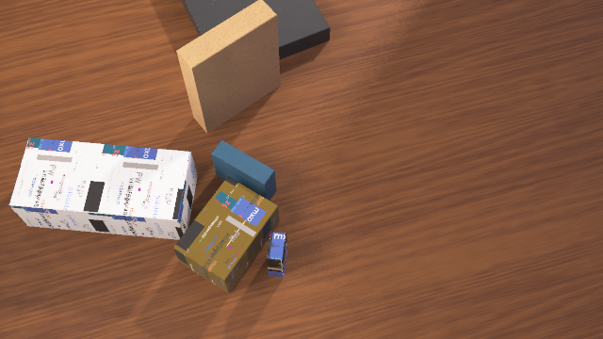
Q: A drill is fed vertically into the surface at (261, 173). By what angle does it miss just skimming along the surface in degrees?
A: 90°
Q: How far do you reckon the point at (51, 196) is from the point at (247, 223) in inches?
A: 8in
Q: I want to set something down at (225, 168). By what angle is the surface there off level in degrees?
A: 89°
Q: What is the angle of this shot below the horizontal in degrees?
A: 64°
